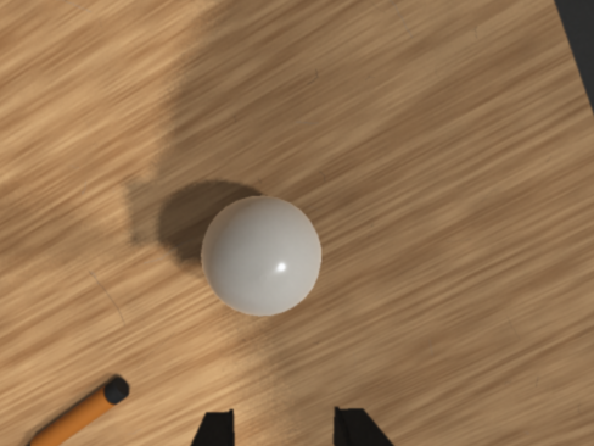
tool-frame move to the ball near x=261, y=256 = 0.004 m left, 0.026 m up and 0.066 m forward
L/R of the marker near x=76, y=421 w.r.t. gripper = left
gripper approach distance the marker near x=76, y=421 = 0.111 m
forward distance from the fingertips along the tool axis to pixel x=542, y=171 = 0.119 m
gripper tip distance to pixel x=382, y=72 = 0.168 m
pixel x=542, y=171 horizontal side vs hand = right
